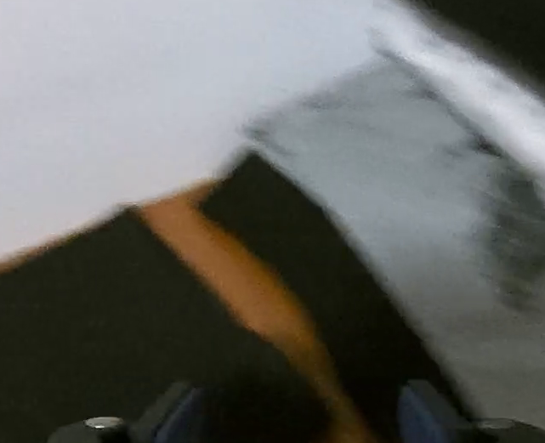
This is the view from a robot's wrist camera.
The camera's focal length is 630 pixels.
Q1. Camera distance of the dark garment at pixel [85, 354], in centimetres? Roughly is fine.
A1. 21

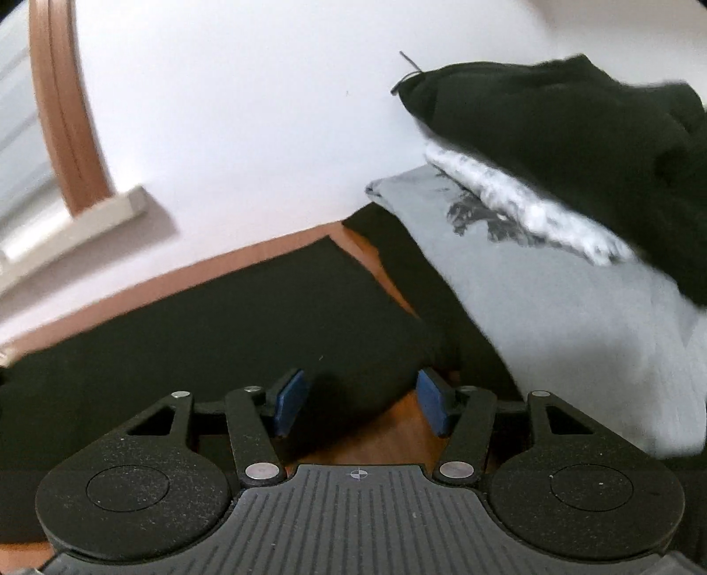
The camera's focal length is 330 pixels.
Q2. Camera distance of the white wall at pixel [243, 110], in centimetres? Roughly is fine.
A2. 29

